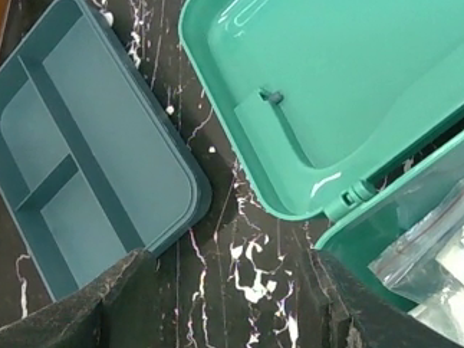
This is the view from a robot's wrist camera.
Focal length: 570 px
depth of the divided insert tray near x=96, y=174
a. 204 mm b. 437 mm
b
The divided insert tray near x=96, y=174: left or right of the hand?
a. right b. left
b
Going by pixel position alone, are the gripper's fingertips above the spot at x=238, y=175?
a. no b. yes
a
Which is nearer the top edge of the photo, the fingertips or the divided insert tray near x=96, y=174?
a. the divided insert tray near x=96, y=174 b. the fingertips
a
